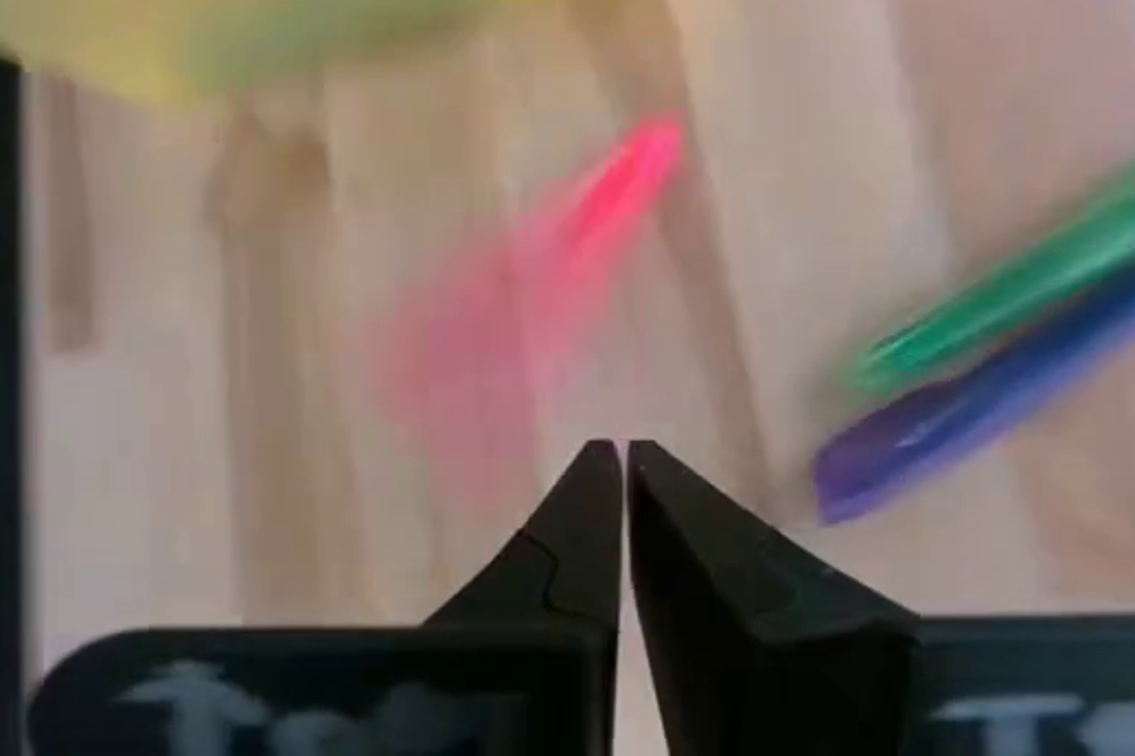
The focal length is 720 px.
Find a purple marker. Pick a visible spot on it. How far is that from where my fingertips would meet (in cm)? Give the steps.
Where the fingertips would meet: at (634, 479), depth ≈ 10.9 cm
Purple marker: at (943, 419), depth ≈ 13.3 cm
Ahead = object depth - fingertip depth = 13.3 - 10.9 = 2.4 cm
Right of the fingertips ≈ 6.1 cm
Down from the fingertips ≈ -0.7 cm
Total distance = √(ahead² + right² + down²) = √(2.4² + 6.1² + (-0.7)²) = 6.6 cm
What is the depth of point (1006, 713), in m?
0.036
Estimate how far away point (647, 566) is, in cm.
9.8
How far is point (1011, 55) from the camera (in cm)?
14.4
